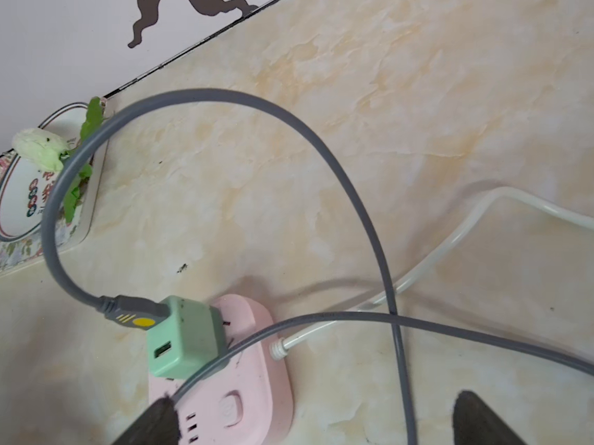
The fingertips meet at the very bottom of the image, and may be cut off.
Relative to the jaws, the side-to-side position of the mint-green charger @ (x=183, y=337) is 8 cm to the left.
The fingertips would draw even with the mint-green charger @ (x=183, y=337) after a forward move of 9 cm.
